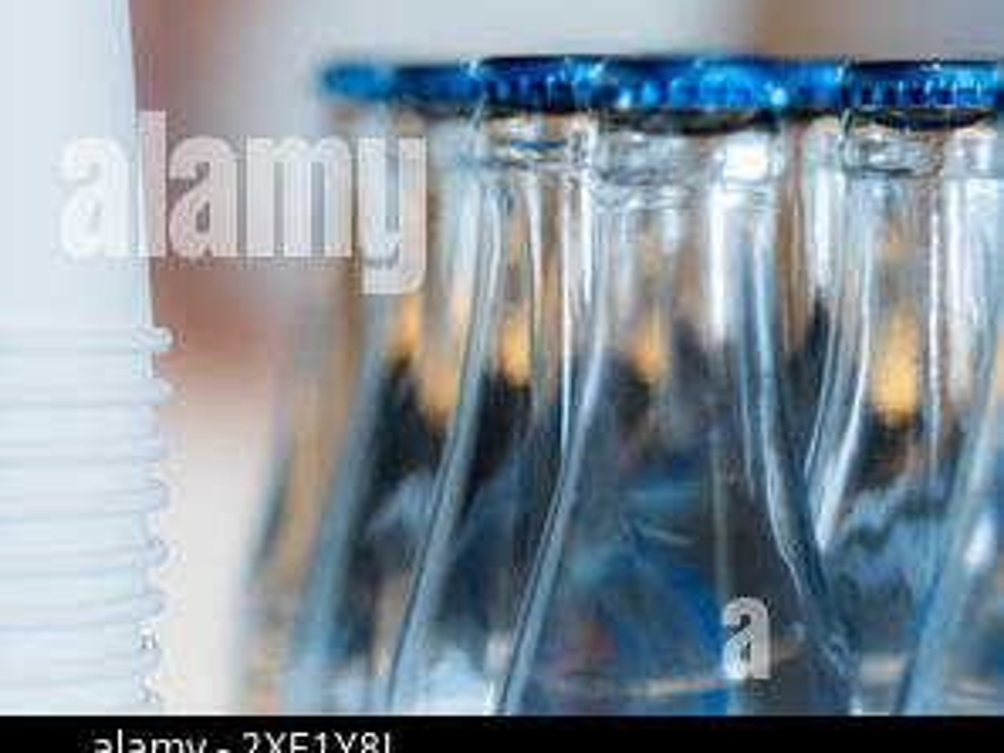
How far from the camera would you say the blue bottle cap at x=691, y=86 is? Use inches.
Somewhere near 27 in.
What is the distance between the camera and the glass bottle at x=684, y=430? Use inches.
Approximately 29 in.
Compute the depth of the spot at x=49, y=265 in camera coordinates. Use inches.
Depth: 27 in.
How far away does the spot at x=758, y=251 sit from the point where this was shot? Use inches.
28 in, roughly.
